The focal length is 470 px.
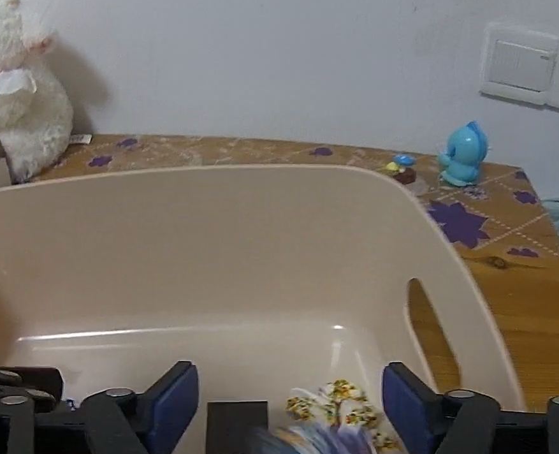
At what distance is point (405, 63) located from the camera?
51.3 cm

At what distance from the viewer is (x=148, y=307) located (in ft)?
1.003

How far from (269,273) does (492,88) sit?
1.249 feet

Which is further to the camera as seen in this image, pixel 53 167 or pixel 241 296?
pixel 53 167

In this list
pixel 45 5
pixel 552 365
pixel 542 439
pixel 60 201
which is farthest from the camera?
pixel 45 5

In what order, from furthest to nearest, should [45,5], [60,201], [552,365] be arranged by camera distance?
[45,5] → [552,365] → [60,201]

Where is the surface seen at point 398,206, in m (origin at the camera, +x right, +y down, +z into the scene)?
(0.063, -0.011, 0.249)

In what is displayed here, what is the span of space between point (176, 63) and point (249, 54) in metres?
0.093

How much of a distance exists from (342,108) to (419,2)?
0.520 feet

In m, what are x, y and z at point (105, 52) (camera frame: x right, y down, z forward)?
(-0.223, -0.226, 0.555)

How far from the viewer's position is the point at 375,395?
10.35 inches

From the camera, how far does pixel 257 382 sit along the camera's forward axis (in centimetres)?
28.1

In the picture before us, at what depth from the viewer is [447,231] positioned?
426 millimetres

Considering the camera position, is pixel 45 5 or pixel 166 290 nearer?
pixel 166 290

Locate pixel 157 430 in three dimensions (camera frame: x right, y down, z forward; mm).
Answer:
(-27, 44, 95)

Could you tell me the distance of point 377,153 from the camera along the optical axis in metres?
0.559

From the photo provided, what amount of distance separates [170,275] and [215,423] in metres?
0.104

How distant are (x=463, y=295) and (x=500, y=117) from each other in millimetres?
419

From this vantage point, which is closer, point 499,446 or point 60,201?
point 499,446

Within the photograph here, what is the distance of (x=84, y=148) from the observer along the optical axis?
1.914 ft

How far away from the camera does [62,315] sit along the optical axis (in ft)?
0.994

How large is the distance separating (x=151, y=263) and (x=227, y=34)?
0.343 metres

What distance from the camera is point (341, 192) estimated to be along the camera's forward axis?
0.893 ft
